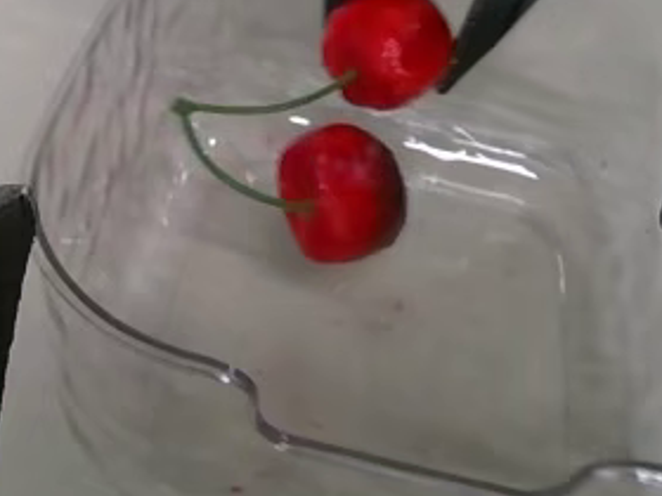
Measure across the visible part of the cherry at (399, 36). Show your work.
True size ≈ 2.7 cm
Endpoints: (342, 75), (438, 10)
Size in pixels = √((438 − 342)² + (75 − 10)²) = 116 px
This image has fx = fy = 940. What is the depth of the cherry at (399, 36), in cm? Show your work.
Depth = focal length × true size ÷ size in pixels = 940 × 2.7 ÷ 116 = 21.9 cm
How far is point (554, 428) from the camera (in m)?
0.230
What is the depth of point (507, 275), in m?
0.261
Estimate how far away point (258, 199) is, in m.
0.259
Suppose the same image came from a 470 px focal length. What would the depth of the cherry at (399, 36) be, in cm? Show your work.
Depth = focal length × true size ÷ size in pixels = 470 × 2.7 ÷ 116 = 10.9 cm
